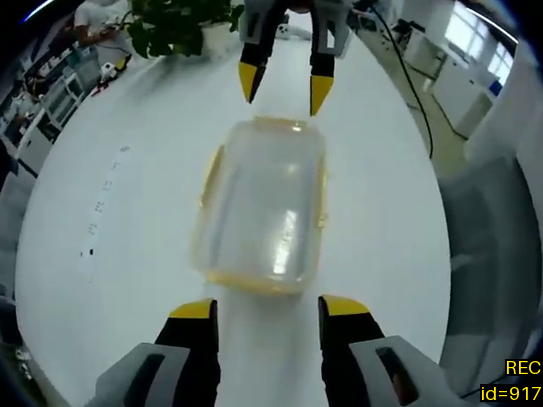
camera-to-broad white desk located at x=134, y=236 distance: 22.9 cm
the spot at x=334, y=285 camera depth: 20.7 cm
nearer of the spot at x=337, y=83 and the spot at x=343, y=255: the spot at x=343, y=255
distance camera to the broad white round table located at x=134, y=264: 21.3 cm
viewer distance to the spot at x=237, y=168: 27.1 cm
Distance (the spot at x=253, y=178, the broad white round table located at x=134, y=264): 20.9 cm
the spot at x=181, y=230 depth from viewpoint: 23.4 cm
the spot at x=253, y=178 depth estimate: 26.3 cm
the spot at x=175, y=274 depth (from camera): 21.1 cm
